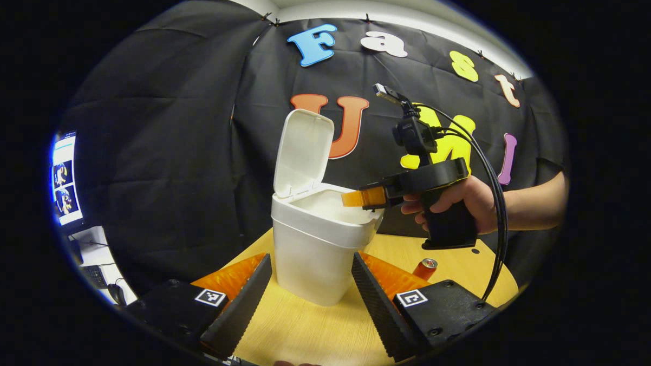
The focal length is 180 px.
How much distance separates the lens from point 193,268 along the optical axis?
544 millimetres

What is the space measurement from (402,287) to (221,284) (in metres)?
0.112

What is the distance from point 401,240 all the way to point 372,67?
2.798 feet

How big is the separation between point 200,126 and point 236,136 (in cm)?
17.3

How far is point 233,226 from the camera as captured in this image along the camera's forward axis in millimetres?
715

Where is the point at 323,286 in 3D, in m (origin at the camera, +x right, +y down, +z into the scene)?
(-0.002, 0.224, 0.276)

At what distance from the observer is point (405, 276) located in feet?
0.302

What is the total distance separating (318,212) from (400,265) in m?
0.368

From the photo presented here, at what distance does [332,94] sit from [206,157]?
0.586 m

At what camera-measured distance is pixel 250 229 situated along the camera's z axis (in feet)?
2.481

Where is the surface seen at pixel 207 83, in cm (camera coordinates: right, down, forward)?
(-48.0, -47.7, 47.4)

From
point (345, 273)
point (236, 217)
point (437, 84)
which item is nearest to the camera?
point (345, 273)

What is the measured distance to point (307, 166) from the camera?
1.196ft

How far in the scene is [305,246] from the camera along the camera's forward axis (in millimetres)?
262

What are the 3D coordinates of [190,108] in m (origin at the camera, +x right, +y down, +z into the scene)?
(-0.520, -0.341, 0.464)

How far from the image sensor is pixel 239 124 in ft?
2.062

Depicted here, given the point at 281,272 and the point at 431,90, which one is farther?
the point at 431,90

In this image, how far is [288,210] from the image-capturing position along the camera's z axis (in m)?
0.262

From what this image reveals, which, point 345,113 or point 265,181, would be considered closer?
point 345,113

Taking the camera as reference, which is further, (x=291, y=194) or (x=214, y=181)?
(x=214, y=181)

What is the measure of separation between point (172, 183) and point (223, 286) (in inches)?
26.39

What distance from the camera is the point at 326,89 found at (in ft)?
1.990

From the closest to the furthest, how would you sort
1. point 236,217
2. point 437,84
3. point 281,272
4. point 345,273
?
point 345,273, point 281,272, point 437,84, point 236,217
